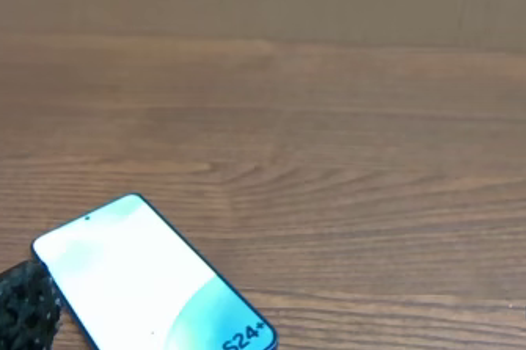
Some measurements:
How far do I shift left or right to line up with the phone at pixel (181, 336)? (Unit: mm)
Approximately 63mm left.

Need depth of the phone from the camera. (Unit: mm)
The camera is 261mm from the phone.

